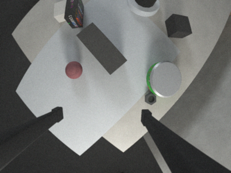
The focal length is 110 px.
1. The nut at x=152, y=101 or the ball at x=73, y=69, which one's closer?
The ball
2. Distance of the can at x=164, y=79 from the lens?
Approximately 235 mm
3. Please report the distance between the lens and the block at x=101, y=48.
Approximately 207 mm
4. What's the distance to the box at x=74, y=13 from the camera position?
Approximately 188 mm
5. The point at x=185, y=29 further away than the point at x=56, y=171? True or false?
False
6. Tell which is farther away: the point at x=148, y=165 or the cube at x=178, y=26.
The point at x=148, y=165
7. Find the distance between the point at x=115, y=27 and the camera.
Approximately 253 mm
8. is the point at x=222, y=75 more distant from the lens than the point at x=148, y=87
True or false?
True
